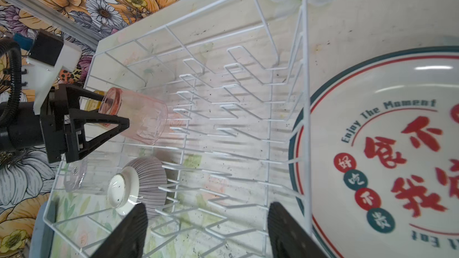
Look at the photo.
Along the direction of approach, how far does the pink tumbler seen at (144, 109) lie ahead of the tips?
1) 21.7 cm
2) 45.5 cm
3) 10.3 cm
1) 21.7 cm
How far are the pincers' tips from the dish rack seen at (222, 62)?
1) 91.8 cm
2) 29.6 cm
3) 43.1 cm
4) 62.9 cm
2) 29.6 cm
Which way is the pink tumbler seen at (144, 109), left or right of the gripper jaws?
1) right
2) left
2) left
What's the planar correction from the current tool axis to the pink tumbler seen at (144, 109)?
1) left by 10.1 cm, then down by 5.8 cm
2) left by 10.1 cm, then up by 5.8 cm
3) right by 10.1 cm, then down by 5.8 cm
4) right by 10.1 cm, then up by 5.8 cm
1) left by 10.1 cm, then down by 5.8 cm
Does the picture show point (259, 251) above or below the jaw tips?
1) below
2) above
1) below
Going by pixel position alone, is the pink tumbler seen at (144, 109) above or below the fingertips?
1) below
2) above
2) above
